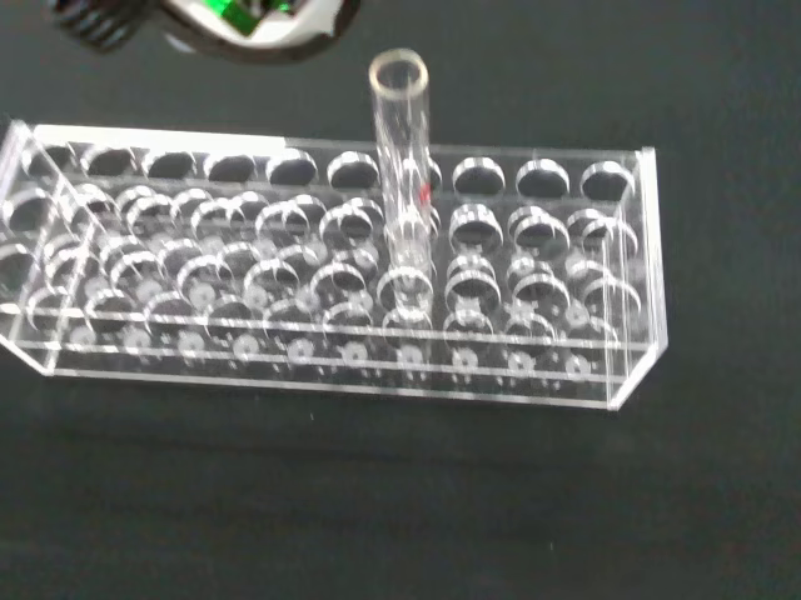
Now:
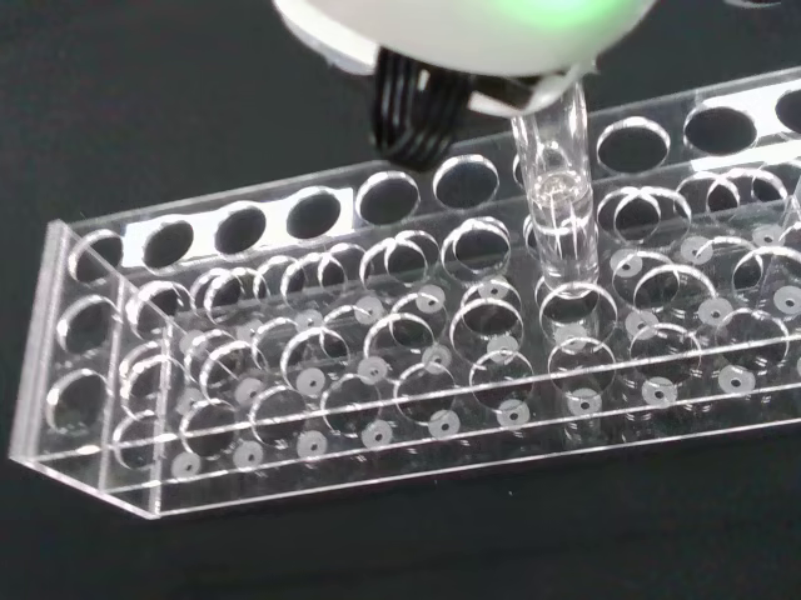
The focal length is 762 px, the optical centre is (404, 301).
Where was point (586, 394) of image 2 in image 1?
[411, 350]
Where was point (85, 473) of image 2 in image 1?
[2, 326]
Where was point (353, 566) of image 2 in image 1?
[203, 443]
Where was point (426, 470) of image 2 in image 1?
[281, 383]
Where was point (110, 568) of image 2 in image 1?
[4, 406]
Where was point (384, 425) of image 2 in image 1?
[253, 342]
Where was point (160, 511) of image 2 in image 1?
[54, 370]
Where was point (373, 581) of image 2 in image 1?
[216, 456]
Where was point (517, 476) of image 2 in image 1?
[345, 401]
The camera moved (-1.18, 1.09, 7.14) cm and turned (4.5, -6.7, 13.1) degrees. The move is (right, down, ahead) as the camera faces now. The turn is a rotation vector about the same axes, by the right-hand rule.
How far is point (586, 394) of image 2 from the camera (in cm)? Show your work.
Match in image 1: (411, 350)
Lens distortion: small
With the camera's turn undone = (411, 350) rotated by (-4.5, 6.7, -13.1) degrees = (518, 398)
Shift in x = 518 − 586 = -68 px
Pixels from centre = 518 − 404 = 114 px
Depth = (focal length × move right − pixels from centre × move ahead) ÷ shift = (762 × (-1.18) − 114 × 7.14) ÷ (-68) = (-899.16 − 813.96) ÷ (-68) = -1713.12 ÷ (-68) = 25.2 cm
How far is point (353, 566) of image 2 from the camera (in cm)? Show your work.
Match in image 1: (203, 443)
Lens distortion: small
With the camera's turn undone = (203, 443) rotated by (-4.5, 6.7, -13.1) degrees = (336, 534)
Shift in y = 534 − 566 = -32 px
Pixels from centre = 534 − 301 = 233 px
Depth = (focal length × move down − pixels from centre × move ahead) ÷ shift = (762 × 1.09 − 233 × 7.14) ÷ (-32) = (830.58 − 1663.62) ÷ (-32) = -833.04 ÷ (-32) = 26.0 cm
